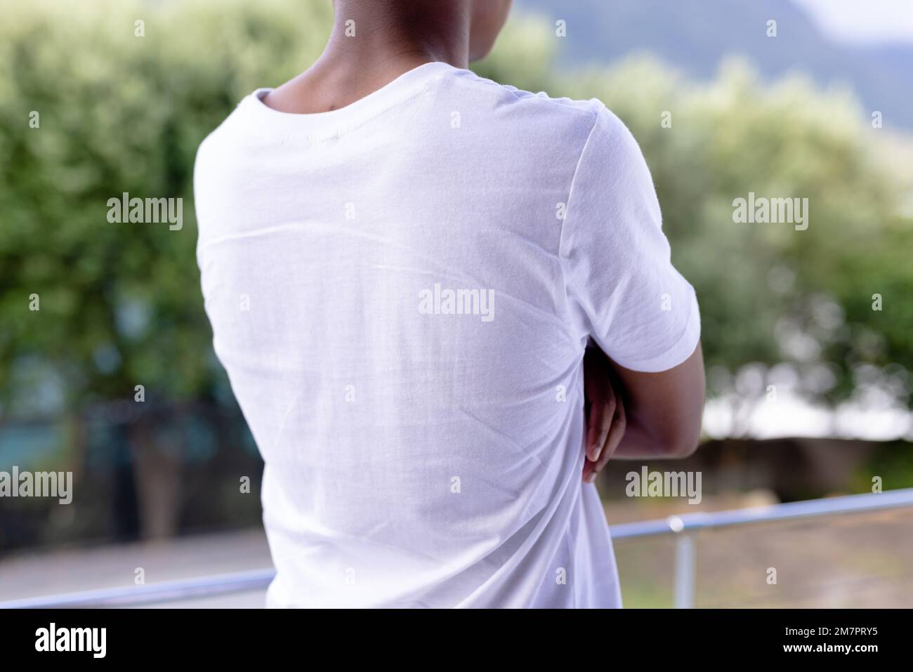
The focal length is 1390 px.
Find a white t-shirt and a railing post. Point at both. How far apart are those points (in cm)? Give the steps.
White t-shirt: at (432, 333), depth ≈ 132.7 cm
Railing post: at (684, 565), depth ≈ 297.8 cm
Gap across the image ≈ 71.3 cm
Depth gap = 297.8 - 132.7 = 165.1 cm
Total distance = √(gap across the image² + depth gap²) = √(71.3² + 165.1²) = 179.8 cm
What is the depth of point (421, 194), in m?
1.304
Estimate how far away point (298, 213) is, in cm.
138.2
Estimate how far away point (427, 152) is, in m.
1.302
